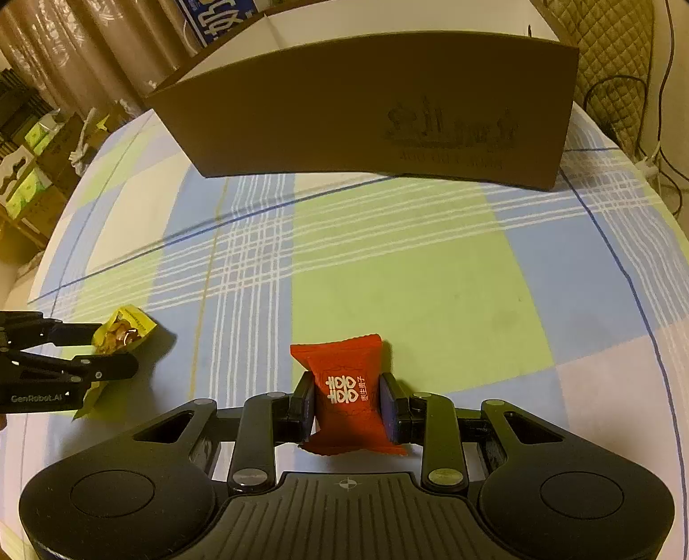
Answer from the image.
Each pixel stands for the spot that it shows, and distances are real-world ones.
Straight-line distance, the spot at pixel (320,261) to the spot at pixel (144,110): 1788 mm.
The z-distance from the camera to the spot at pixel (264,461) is 61 mm.
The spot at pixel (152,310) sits 257 mm from the camera.
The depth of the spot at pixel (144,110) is 1373 mm.
